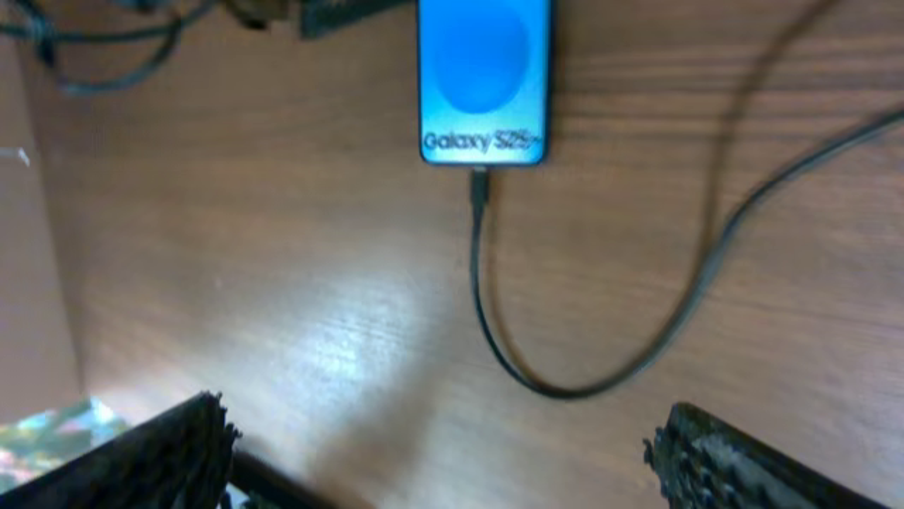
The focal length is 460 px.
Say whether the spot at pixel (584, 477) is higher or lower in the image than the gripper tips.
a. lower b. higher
a
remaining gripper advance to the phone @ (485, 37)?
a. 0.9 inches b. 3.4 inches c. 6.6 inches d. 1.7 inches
c
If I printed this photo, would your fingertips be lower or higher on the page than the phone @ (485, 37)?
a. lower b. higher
a
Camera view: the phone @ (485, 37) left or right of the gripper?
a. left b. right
b
